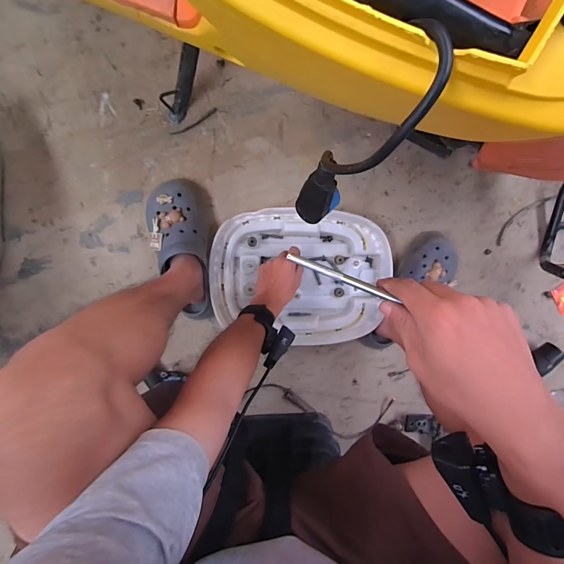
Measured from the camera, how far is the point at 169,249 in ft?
2.003

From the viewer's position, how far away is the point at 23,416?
0.249 m

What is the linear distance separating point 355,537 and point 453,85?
0.423m

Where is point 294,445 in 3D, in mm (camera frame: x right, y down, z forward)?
(25, 291, 591)

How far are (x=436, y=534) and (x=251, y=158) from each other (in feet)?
2.129

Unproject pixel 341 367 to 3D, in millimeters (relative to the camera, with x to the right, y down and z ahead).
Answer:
(132, 185, 714)

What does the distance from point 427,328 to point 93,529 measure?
10.37 inches

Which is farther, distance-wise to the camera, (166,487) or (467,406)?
(166,487)

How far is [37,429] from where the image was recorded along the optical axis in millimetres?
249

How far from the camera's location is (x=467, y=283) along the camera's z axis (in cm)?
69.0

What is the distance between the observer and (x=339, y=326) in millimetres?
676

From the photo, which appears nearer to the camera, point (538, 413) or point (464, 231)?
point (538, 413)

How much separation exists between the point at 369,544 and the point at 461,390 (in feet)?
0.794

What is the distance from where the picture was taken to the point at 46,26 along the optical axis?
2.069 ft

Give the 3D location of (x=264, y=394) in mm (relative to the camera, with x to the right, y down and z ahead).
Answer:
(-34, 241, 714)

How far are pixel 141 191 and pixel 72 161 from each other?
14.0 centimetres

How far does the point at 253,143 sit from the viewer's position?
2.186 ft

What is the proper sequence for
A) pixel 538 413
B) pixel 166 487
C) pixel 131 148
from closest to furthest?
pixel 538 413, pixel 166 487, pixel 131 148

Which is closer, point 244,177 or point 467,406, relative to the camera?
point 467,406

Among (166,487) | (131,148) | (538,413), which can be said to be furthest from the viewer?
(131,148)

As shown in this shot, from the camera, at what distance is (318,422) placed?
692mm

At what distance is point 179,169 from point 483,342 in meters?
0.636

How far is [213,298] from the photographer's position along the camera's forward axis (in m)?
0.660
